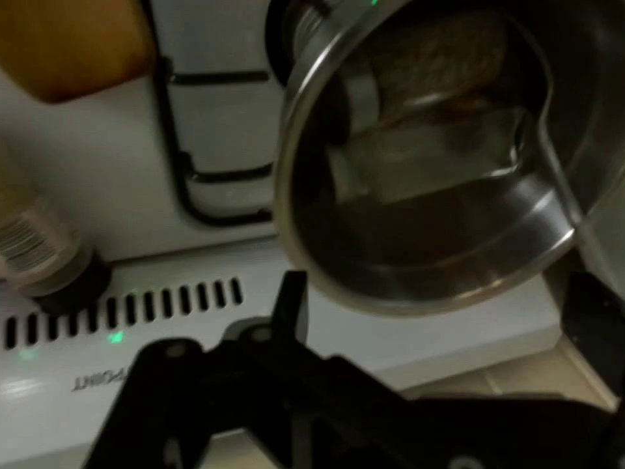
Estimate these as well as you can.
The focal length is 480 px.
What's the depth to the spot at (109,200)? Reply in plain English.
11.6 inches or so.
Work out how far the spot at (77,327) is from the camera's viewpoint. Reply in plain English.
I'd estimate 11.8 inches.
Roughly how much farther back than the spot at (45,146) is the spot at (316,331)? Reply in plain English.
It's 2.0 inches farther away.
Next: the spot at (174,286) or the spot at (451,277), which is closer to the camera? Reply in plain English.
The spot at (451,277) is closest.
